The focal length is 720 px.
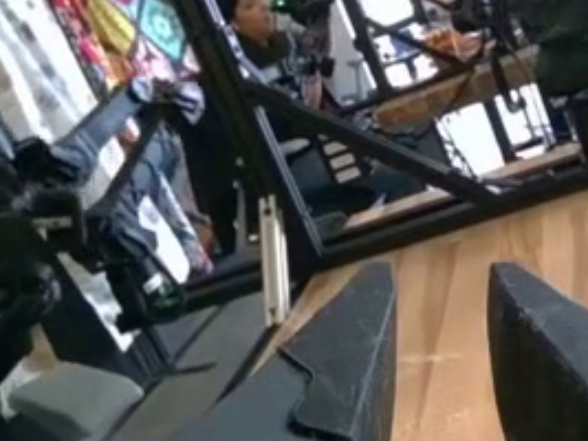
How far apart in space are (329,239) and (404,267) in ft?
0.556

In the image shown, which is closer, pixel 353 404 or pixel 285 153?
pixel 353 404

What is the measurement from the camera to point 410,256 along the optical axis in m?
0.734

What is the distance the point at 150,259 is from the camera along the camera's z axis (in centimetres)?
100.4

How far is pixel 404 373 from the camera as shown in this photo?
52.2 centimetres

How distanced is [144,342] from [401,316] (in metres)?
0.521

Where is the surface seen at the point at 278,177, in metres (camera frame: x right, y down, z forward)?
(-0.015, -0.050, 0.836)

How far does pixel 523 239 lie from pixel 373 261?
0.203 metres

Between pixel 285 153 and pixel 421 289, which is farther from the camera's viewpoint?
pixel 285 153

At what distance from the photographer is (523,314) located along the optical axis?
0.085 meters

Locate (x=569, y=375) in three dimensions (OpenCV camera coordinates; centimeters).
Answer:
(2.8, 1.6, 7.1)

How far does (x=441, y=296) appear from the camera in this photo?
2.011ft

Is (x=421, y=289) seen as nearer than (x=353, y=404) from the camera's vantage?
No

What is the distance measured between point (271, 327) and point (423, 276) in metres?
0.174

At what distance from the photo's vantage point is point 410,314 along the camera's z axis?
0.608 meters

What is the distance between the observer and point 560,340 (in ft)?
0.252

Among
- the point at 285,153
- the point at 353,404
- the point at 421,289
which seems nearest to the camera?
the point at 353,404

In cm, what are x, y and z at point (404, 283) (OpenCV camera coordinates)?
(10.6, 5.9, 67.9)

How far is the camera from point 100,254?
0.967 metres

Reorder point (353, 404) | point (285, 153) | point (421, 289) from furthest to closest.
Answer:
point (285, 153) > point (421, 289) > point (353, 404)

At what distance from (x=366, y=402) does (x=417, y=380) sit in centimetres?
45.1

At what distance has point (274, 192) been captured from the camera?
83.9cm

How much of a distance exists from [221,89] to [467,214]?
30.9 centimetres
